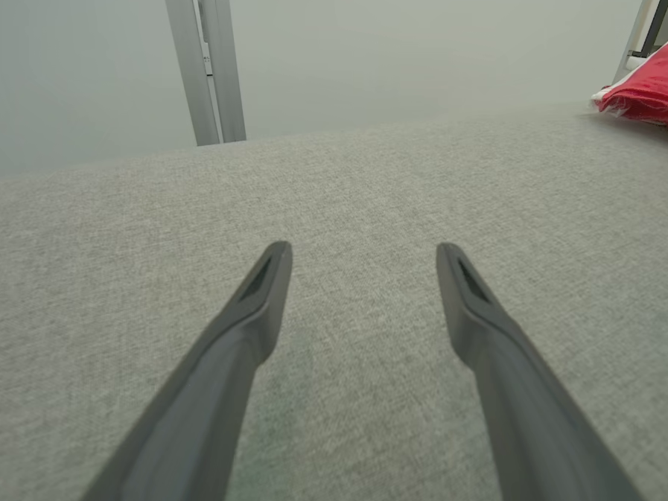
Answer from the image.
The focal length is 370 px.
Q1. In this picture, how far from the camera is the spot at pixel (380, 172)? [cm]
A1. 22 cm.

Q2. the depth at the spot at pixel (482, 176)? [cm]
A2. Approximately 22 cm.

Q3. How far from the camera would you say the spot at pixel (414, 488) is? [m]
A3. It's 0.09 m away.

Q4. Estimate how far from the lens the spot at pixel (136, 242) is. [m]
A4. About 0.16 m.

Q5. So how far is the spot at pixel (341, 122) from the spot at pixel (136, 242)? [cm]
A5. Close to 54 cm.

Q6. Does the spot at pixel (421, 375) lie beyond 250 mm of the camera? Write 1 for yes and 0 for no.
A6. 0

